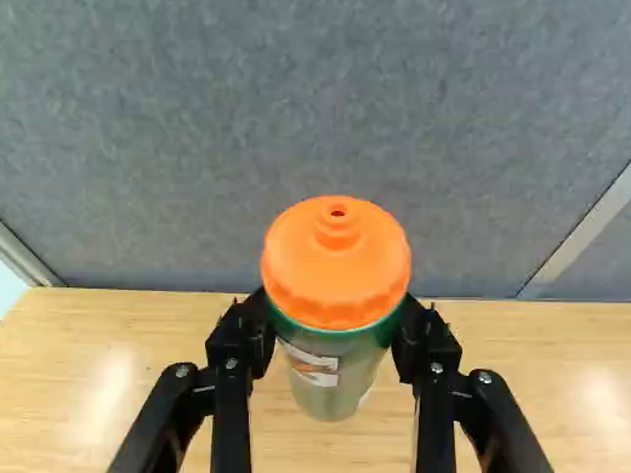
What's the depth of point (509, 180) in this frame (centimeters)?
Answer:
33.9 centimeters
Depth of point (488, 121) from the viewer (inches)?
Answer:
11.5 inches
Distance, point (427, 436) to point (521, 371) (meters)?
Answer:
0.411 meters
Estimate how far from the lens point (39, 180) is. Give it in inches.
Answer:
14.9 inches
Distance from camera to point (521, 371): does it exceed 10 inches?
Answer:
yes
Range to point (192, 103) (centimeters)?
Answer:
30.0 centimeters
